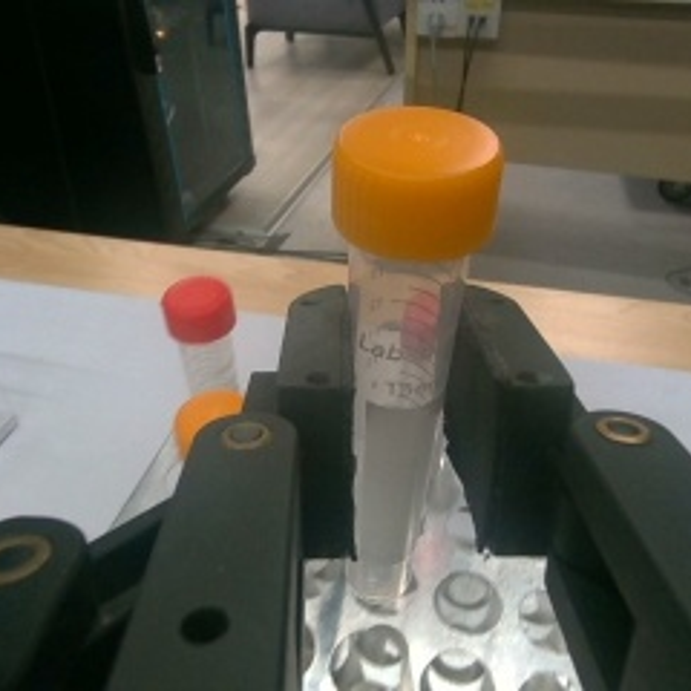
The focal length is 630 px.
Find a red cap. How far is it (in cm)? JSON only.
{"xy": [200, 306], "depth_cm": 18.3}
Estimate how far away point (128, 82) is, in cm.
138.0
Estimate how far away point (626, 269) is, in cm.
172.2
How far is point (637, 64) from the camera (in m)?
1.276
